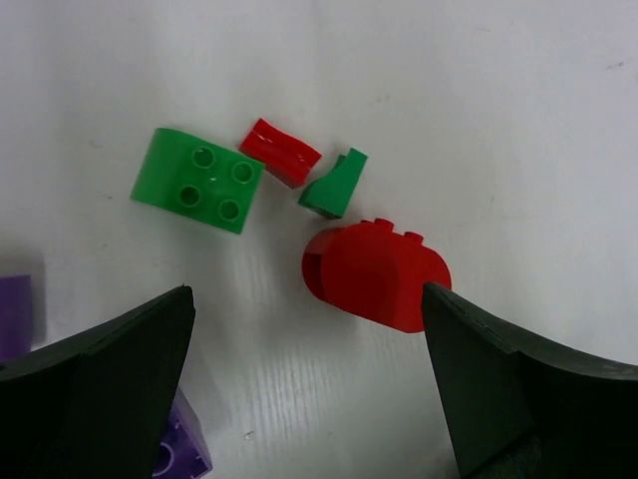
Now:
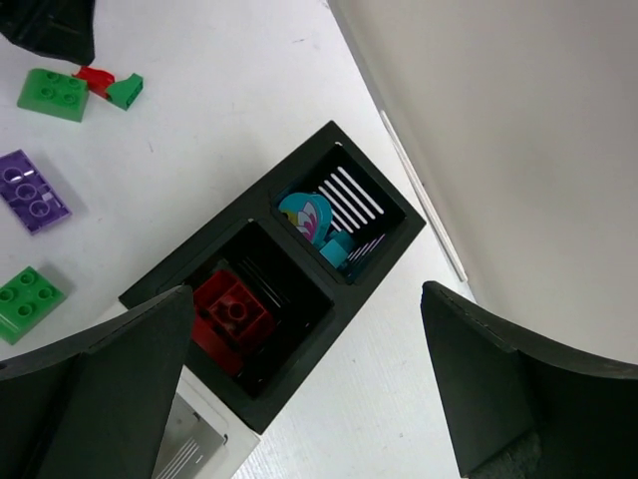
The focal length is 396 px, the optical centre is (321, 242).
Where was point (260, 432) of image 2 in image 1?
out of view
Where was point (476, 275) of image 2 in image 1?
out of view
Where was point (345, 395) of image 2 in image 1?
out of view
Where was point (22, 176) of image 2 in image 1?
hidden
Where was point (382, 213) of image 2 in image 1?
out of view
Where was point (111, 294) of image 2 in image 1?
out of view
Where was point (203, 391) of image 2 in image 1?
out of view
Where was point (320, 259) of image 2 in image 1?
out of view
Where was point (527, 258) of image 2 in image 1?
out of view
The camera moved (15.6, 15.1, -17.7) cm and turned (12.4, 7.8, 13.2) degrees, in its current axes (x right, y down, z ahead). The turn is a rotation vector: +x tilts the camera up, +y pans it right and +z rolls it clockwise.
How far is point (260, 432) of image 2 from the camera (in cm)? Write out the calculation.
Same point in image 1: out of view, so can't triangulate
Estimated depth ≈ 21.2 cm
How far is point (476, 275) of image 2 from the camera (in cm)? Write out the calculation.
Same point in image 1: out of view, so can't triangulate
Estimated depth ≈ 48.8 cm
